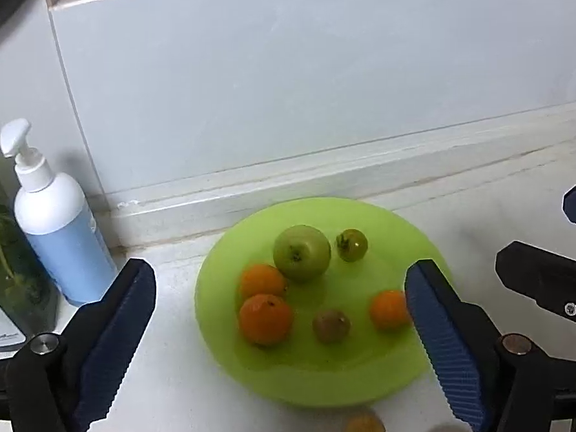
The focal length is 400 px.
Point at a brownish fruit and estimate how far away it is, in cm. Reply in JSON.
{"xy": [332, 326], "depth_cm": 28.1}
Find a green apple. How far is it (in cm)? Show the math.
Location: (301, 252)
Opposite edges: (281, 232), (323, 274)
Size in the image = sqrt((323 - 281)**2 + (274 - 232)**2) = 59 px
True size ~ 5.0 cm
Distance = focal length * true size / size in the image = 400 * 5.0 / 59 = 33.9 cm
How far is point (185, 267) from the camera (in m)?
0.37
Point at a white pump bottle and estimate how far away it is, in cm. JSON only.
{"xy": [59, 226], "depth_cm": 25.6}
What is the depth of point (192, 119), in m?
0.35
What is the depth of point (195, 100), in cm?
33.6
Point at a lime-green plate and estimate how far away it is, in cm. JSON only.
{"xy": [350, 374], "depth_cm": 26.0}
